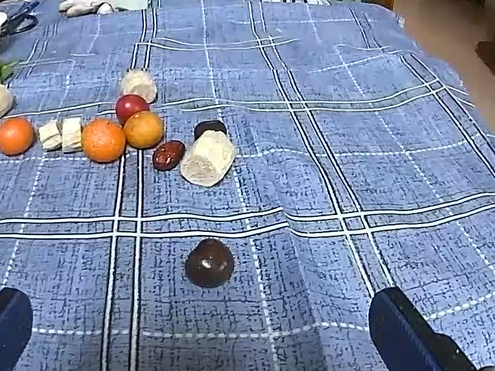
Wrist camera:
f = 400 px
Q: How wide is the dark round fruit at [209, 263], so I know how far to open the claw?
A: 2.9 cm
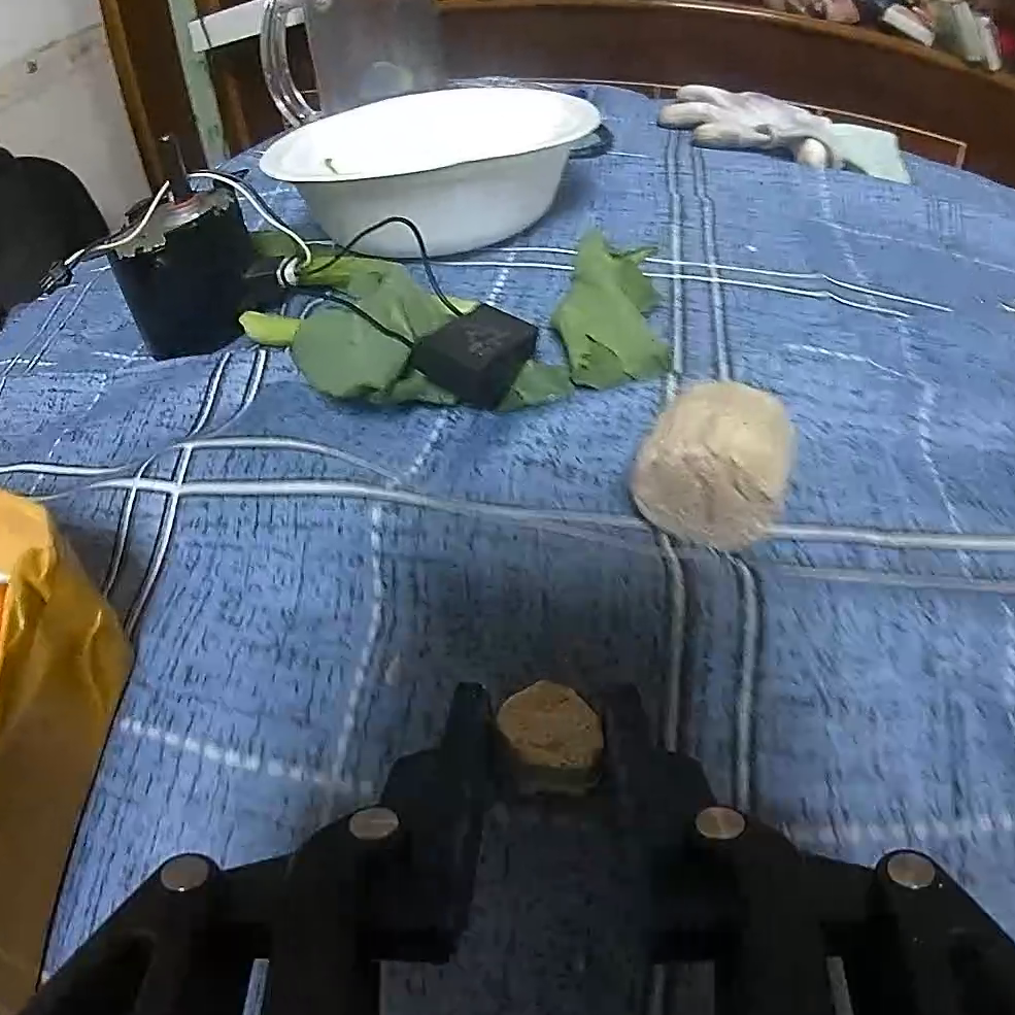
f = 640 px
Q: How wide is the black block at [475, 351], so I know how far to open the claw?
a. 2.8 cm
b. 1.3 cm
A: a.
